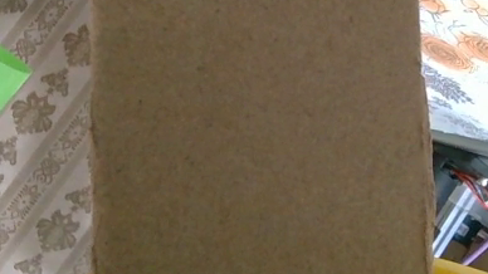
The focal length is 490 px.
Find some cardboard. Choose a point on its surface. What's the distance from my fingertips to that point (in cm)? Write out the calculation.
Where the fingertips would meet: pixel (286, 270), depth ≈ 9.3 cm
Cardboard: pixel (264, 190), depth ≈ 6.0 cm
Ahead = object depth − fingertip depth = 6.0 − 9.3 = -3.3 cm
Right of the fingertips ≈ -0.3 cm
Down from the fingertips ≈ -2.3 cm
Distance = √(ahead² + right² + down²) = √((-3.3)² + (-0.3)² + (-2.3)²) = 4.0 cm
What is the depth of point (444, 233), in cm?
78.7
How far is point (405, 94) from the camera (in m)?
0.062
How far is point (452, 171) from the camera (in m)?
0.525
